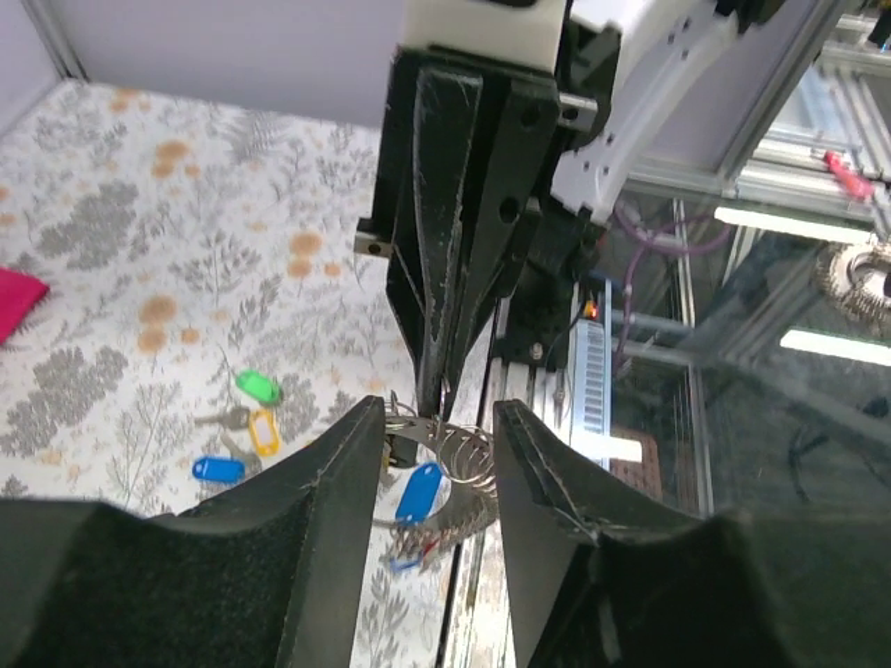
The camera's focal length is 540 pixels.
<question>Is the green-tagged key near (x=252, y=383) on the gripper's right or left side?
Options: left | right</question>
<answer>left</answer>
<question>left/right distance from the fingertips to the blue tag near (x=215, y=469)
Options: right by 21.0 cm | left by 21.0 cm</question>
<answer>left by 21.0 cm</answer>
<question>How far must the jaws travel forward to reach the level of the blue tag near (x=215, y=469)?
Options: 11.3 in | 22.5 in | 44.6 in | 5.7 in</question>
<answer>5.7 in</answer>
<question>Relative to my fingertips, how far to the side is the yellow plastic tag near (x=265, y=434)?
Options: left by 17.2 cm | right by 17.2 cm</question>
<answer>left by 17.2 cm</answer>
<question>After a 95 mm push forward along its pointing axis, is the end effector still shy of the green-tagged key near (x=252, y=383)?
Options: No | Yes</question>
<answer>Yes</answer>
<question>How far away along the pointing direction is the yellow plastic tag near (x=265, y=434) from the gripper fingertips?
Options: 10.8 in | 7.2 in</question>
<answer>7.2 in</answer>
